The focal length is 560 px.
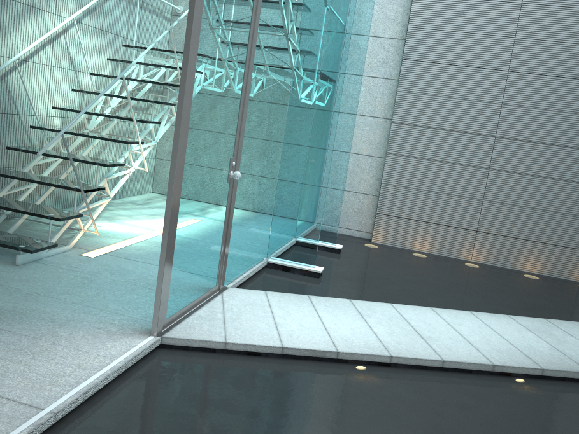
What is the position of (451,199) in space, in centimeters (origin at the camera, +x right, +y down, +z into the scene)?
(160, -17, 558)

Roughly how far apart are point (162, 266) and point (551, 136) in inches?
165

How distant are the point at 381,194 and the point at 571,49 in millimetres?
2180

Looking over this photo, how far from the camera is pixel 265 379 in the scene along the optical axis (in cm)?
246

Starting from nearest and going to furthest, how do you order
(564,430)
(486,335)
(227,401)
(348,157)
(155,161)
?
(227,401) → (564,430) → (486,335) → (348,157) → (155,161)

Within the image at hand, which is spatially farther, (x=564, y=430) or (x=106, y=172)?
(x=106, y=172)

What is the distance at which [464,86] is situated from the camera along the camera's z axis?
5417 mm

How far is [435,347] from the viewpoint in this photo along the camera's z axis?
2.97 m

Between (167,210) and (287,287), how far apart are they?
155cm

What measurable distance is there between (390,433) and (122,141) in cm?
280

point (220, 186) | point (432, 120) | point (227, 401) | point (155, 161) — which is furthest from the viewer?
point (155, 161)

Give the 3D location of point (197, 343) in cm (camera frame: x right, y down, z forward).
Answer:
(-43, 58, 262)

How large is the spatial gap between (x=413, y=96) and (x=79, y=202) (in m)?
3.35

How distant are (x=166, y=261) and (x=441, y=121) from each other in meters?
3.78

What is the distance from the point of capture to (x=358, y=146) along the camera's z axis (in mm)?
5918

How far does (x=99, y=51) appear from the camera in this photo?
16.6 ft

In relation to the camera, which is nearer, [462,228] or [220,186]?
[220,186]

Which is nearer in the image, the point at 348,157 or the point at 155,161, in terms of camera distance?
the point at 348,157

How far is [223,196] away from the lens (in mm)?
3149

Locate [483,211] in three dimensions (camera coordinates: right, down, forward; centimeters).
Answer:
(189, -5, 553)

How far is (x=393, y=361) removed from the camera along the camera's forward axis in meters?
2.78

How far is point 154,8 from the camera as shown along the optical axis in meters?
5.85

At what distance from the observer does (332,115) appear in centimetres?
406
